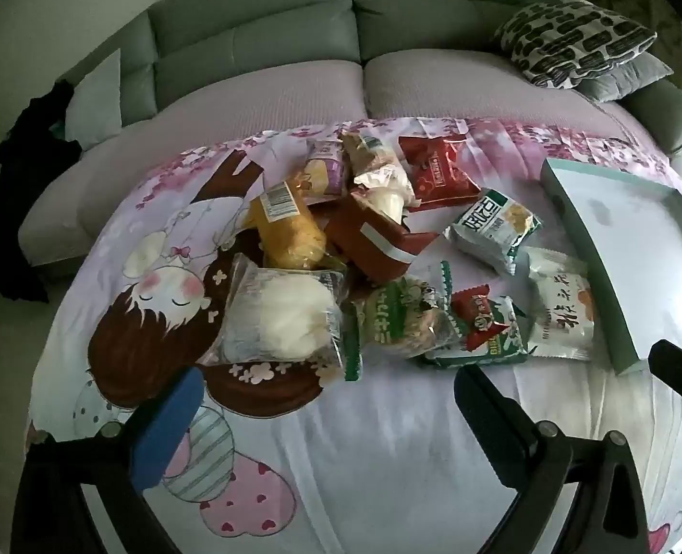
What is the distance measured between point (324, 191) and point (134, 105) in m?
1.13

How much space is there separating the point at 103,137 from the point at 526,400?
1339mm

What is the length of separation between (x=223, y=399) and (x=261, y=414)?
3.1cm

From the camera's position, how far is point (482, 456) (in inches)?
5.42

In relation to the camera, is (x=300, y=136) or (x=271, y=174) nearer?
(x=271, y=174)

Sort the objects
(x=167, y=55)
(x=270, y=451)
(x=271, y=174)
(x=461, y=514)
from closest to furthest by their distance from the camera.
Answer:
(x=461, y=514), (x=270, y=451), (x=271, y=174), (x=167, y=55)

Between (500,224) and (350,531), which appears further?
(500,224)

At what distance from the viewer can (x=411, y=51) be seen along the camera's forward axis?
67.8 centimetres

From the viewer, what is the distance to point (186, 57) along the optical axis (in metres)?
0.74

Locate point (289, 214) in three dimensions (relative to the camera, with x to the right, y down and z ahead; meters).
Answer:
(-0.038, -0.047, 0.215)

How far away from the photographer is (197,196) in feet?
1.05

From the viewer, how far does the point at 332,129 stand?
14.59 inches

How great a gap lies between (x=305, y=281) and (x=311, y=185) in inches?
4.48

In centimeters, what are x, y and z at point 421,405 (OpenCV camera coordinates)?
(5.1, 7.9, 16.5)

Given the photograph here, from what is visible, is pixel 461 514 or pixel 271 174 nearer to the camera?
pixel 461 514

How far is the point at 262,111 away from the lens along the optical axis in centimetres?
50.5

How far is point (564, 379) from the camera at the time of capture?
0.15 meters

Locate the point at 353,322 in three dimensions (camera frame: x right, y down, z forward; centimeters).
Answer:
(0.8, 2.9, 18.8)

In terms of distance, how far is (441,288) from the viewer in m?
0.17

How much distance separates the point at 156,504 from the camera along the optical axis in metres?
0.13

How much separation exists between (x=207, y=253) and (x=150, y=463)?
0.757 ft

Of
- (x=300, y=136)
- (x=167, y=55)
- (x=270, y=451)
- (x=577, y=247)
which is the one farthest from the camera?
(x=167, y=55)

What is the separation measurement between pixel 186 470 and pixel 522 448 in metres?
0.20
